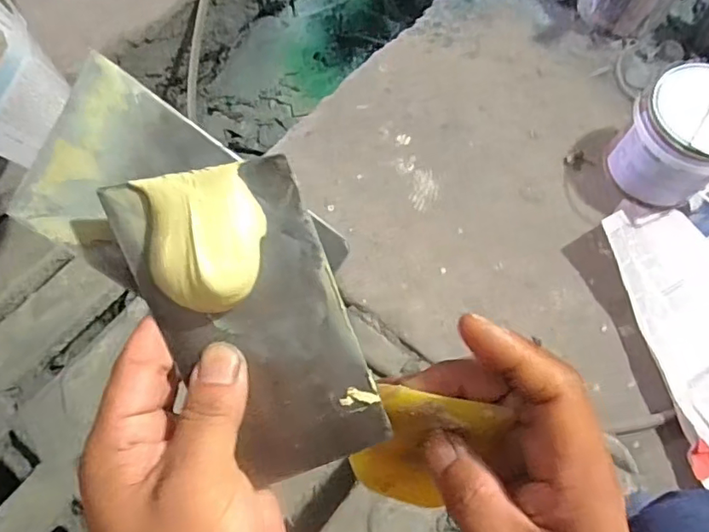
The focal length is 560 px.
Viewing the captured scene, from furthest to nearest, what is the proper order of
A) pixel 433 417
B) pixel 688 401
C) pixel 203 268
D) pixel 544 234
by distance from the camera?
1. pixel 544 234
2. pixel 688 401
3. pixel 433 417
4. pixel 203 268

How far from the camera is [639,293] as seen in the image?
32.46 inches

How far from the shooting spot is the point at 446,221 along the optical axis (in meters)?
0.878

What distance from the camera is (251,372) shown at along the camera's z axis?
0.230m

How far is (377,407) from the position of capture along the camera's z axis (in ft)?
0.765

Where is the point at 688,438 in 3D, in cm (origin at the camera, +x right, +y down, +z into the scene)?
(44.6, 23.1, 74.2)

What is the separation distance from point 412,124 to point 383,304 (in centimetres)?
32.1

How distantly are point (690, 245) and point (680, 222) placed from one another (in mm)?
44

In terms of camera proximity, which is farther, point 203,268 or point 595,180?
point 595,180

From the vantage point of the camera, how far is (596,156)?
92.3 cm

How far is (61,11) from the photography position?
107.6 cm

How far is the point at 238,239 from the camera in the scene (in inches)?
8.45

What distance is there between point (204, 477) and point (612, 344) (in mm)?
750

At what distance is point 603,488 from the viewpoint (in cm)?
20.7

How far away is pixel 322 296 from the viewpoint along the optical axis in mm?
228

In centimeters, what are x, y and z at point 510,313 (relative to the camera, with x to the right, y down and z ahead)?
(23.1, 7.0, 81.9)

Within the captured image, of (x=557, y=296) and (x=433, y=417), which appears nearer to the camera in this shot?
(x=433, y=417)

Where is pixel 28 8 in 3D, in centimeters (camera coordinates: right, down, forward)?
(-61.8, -48.7, 105.3)

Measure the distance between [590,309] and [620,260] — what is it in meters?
0.084

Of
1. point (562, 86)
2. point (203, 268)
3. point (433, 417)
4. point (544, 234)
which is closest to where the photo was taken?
point (203, 268)

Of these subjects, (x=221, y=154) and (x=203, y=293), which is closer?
(x=203, y=293)

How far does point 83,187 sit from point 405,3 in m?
1.303

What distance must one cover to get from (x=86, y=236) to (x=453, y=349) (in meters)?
0.629
